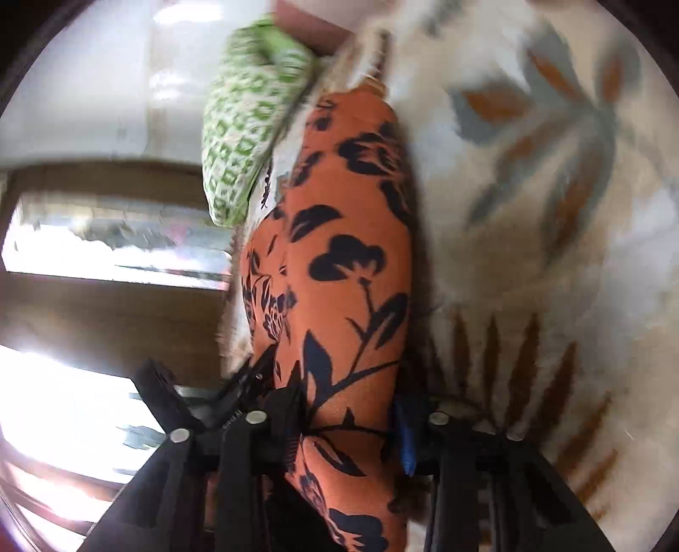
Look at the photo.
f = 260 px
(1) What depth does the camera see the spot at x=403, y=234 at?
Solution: Approx. 10.3 centimeters
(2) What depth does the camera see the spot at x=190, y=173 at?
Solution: Approx. 94.9 centimeters
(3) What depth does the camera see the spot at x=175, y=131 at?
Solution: Approx. 79.1 centimeters
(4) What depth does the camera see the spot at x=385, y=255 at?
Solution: Approx. 9.8 centimeters
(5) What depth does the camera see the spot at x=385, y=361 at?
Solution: Approx. 9.3 centimeters
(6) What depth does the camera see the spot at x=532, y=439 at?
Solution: Approx. 6.9 centimeters
